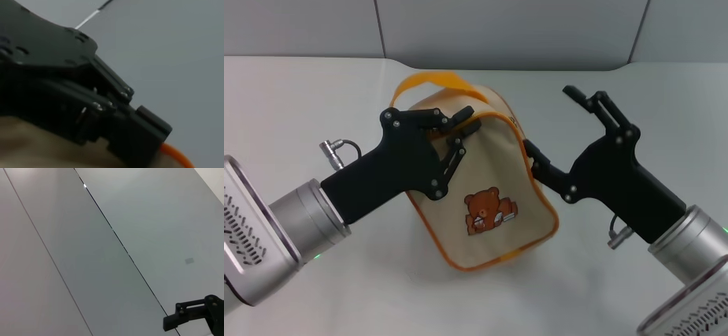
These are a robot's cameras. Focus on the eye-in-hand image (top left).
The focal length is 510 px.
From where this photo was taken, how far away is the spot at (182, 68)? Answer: 692 mm
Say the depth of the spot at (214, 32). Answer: 701 mm
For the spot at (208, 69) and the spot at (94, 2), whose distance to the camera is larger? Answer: The spot at (94, 2)
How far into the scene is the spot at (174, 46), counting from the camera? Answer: 721 mm
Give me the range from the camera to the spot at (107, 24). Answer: 813 mm
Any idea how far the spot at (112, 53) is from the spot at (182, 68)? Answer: 125 mm
